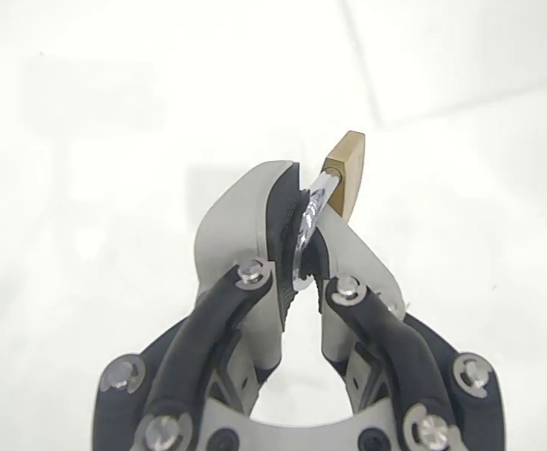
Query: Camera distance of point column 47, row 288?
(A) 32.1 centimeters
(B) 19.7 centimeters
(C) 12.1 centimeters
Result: B
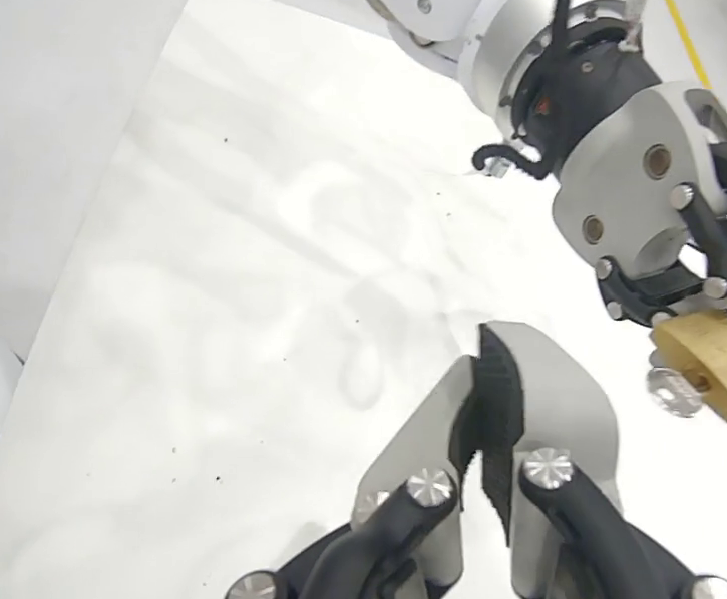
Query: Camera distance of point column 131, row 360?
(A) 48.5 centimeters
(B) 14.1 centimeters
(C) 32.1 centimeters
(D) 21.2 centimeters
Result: C
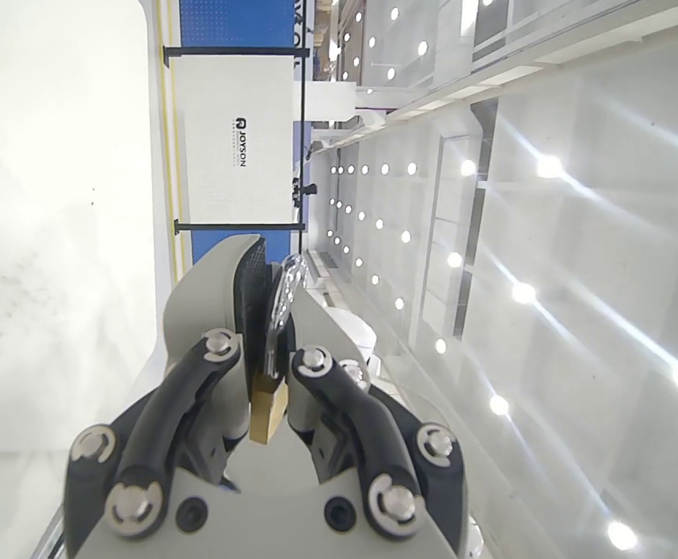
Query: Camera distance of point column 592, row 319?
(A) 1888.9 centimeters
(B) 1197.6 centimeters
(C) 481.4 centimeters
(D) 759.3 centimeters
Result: D
